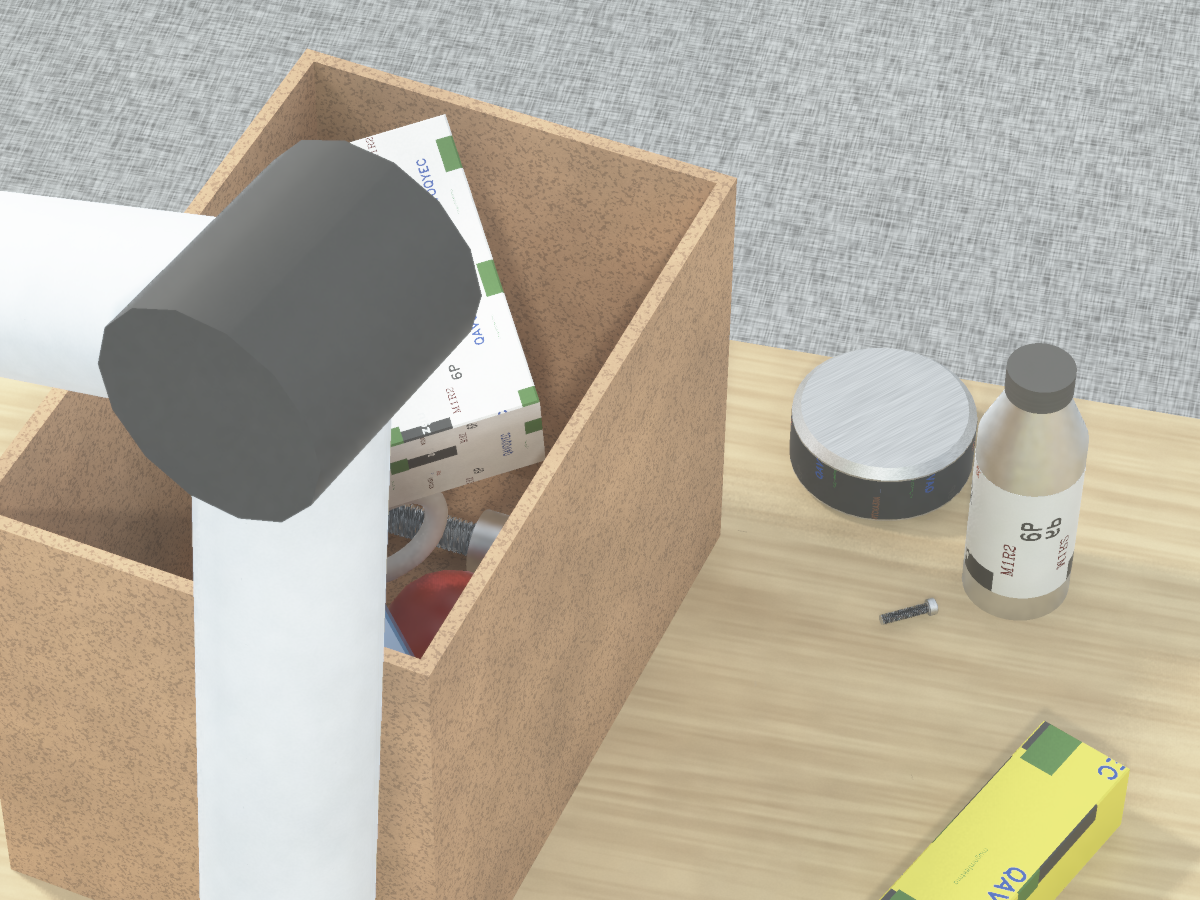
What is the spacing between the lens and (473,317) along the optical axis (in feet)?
3.654

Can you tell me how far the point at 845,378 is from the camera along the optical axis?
1.893 m

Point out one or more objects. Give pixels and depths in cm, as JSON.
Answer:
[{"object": "bolt", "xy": [910, 612], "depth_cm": 183.3}, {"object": "bottle", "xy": [1026, 488], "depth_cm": 177.6}]

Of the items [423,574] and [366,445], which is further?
[423,574]

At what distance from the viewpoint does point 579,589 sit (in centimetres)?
167.8

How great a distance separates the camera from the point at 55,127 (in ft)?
11.202

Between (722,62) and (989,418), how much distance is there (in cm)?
173.1

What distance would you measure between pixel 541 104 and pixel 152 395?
2375mm

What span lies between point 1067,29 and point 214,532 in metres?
2.465

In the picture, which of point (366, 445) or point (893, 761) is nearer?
point (366, 445)

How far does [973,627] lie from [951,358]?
1415mm

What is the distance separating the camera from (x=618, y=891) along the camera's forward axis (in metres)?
1.730

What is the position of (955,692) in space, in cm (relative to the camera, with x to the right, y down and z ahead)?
(15.6, 10.7, 180.8)

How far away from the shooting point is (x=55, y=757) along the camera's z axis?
1663mm

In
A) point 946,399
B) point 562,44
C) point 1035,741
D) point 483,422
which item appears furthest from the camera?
point 562,44

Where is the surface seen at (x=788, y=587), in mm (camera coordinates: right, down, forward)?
(85, 62, 1850)

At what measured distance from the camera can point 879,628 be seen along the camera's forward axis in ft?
6.017

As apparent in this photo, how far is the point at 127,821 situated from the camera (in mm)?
1673
